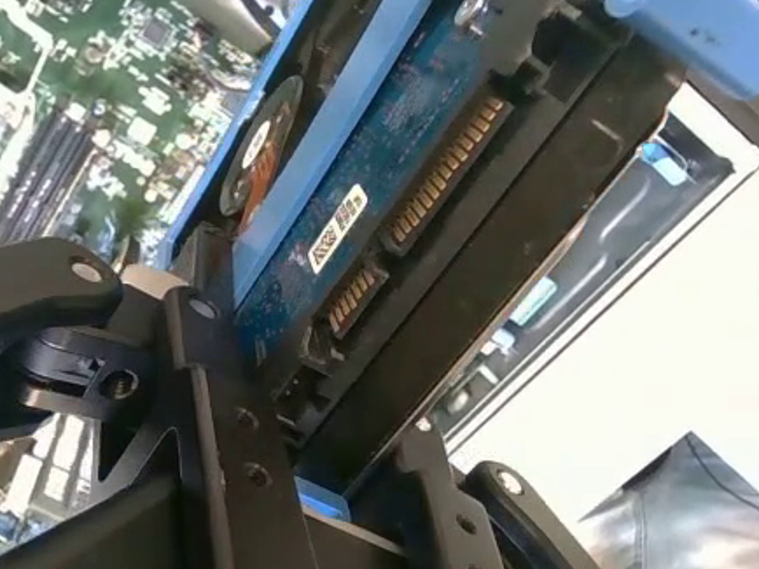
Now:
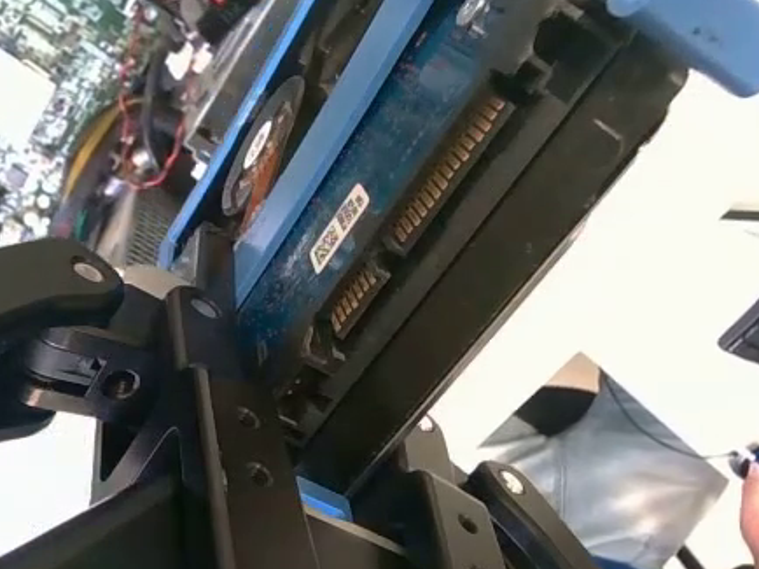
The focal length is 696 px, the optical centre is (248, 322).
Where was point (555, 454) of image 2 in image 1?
[634, 507]
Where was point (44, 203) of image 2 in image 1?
hidden
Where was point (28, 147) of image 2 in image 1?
hidden
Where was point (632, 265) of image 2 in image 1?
[748, 353]
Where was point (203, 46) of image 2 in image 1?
hidden
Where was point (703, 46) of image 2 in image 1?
moved
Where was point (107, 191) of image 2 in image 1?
hidden
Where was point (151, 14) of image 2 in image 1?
hidden
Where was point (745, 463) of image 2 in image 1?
out of view
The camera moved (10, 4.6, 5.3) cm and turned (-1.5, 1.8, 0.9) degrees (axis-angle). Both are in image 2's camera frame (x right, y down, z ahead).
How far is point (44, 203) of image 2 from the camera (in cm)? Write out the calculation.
Same point in image 1: hidden, so can't triangulate
Estimated depth ≈ 44.0 cm
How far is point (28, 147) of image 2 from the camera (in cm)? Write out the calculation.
Same point in image 1: hidden, so can't triangulate
Estimated depth ≈ 42.3 cm
